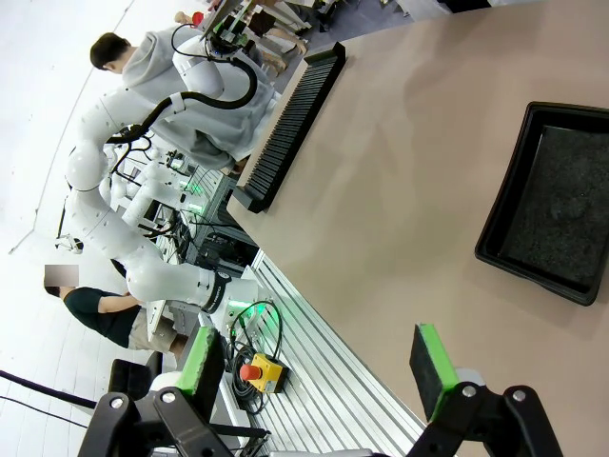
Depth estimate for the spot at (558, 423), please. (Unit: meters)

Its depth is about 0.201 m.

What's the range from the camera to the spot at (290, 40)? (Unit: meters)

Roughly 3.906 m.

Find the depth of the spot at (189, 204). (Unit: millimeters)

That's 1931 mm.

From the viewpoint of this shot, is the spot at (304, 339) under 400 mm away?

No

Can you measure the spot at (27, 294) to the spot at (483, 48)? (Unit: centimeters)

~447.1 cm

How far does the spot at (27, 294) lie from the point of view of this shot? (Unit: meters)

3.007 m or so.

